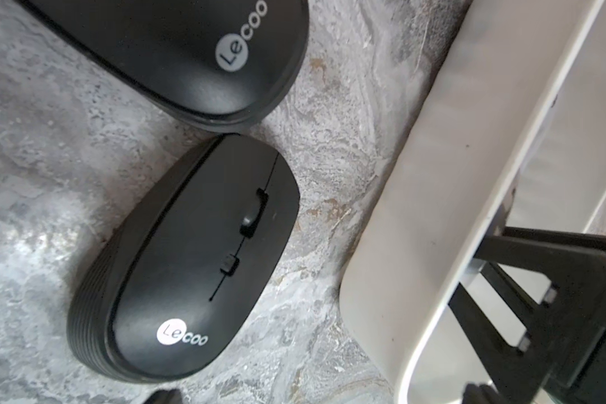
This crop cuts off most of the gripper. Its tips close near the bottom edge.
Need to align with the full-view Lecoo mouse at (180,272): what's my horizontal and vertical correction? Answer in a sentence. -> The alignment correction needed for the full-view Lecoo mouse at (180,272) in the end effector's frame is 4.6cm to the left and 0.9cm up.
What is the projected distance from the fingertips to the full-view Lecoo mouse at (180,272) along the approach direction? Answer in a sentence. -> The approach-axis offset between the TCP and the full-view Lecoo mouse at (180,272) is 3.6cm.
